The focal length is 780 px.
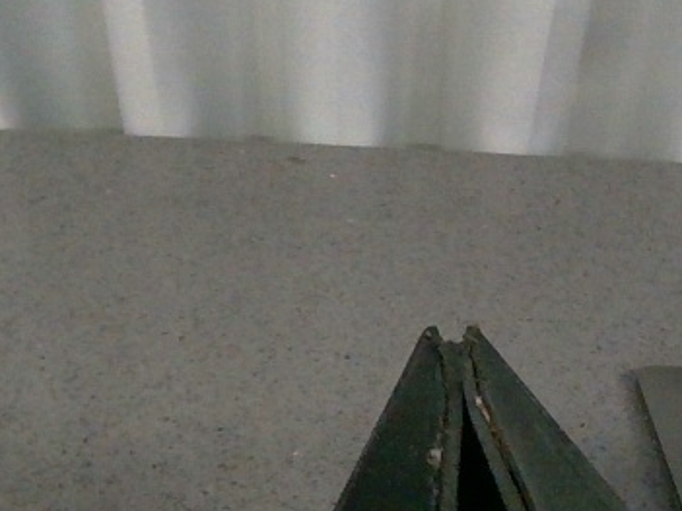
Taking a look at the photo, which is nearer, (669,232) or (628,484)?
(628,484)

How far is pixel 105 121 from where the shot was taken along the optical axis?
2.149 feet

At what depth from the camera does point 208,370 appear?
43.2 centimetres

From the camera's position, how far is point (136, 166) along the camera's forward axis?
59.6 cm

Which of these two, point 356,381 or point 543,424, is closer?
point 543,424

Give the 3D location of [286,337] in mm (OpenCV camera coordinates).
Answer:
(-31, 46, 453)

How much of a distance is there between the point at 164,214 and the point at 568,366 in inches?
11.33

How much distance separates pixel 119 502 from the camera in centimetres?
36.8

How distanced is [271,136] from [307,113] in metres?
0.052

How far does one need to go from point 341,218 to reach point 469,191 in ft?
0.337

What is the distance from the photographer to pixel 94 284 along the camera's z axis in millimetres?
487

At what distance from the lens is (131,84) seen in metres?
0.598

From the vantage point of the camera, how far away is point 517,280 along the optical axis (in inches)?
19.55

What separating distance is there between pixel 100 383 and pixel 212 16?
0.300 metres

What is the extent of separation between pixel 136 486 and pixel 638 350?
28.4cm

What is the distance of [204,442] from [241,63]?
33.1cm

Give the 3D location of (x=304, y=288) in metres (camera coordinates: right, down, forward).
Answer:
(-0.023, 0.020, 0.487)

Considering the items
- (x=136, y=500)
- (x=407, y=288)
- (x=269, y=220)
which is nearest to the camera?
(x=136, y=500)

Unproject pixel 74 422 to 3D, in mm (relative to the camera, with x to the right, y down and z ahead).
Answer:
(-134, 84, 404)

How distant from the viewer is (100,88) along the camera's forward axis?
2.090ft

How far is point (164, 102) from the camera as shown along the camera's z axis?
604mm

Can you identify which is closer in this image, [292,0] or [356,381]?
[356,381]

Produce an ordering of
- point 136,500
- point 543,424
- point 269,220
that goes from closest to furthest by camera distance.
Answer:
point 543,424
point 136,500
point 269,220
